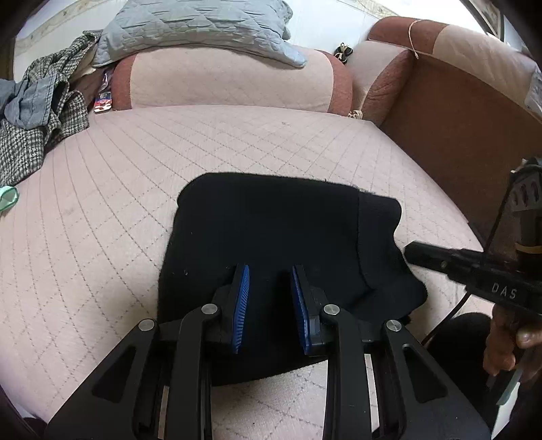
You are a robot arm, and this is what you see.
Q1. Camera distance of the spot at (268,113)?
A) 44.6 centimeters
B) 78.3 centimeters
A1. A

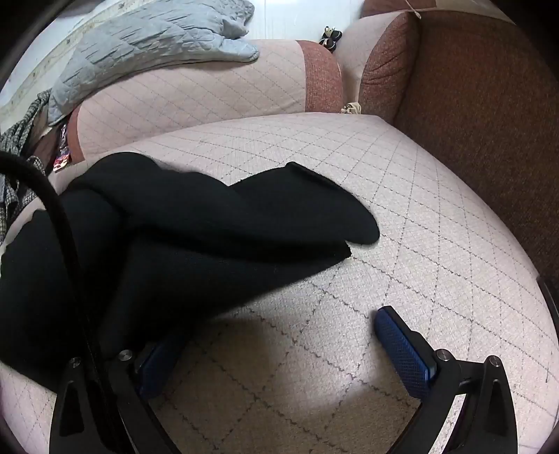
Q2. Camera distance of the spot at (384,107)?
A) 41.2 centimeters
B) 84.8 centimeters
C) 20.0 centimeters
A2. A

